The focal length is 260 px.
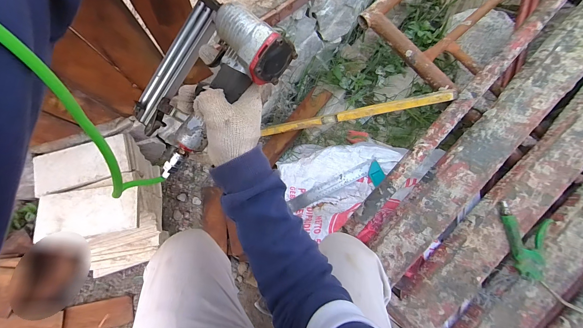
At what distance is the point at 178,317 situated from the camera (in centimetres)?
42.3

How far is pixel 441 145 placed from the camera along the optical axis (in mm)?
836

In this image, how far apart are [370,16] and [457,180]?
48.5 centimetres

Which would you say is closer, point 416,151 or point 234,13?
point 234,13

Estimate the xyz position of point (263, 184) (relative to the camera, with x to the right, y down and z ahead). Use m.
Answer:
(-0.037, 0.027, 0.335)

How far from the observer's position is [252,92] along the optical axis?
1.111 ft

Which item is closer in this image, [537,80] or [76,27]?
[76,27]

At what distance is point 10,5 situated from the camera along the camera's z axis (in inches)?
5.75

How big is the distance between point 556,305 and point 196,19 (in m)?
0.82

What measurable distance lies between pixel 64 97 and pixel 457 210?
680 mm

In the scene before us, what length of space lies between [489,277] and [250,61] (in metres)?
0.65

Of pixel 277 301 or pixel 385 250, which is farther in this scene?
pixel 385 250

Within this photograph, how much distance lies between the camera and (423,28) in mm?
891

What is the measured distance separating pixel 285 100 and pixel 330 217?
0.44m

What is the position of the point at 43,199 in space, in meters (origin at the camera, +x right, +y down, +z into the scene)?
(-0.532, 0.077, 0.549)

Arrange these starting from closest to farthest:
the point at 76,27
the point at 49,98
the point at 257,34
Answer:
1. the point at 257,34
2. the point at 76,27
3. the point at 49,98

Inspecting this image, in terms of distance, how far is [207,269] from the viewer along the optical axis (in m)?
0.48

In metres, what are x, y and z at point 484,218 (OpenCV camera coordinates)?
(0.417, 0.117, 0.551)

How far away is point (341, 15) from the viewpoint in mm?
828

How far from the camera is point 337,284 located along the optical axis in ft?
1.17

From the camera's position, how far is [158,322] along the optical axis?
1.360 feet

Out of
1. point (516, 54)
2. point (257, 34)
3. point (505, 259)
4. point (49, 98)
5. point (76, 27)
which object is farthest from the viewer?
point (516, 54)

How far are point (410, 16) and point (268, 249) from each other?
43.10 inches
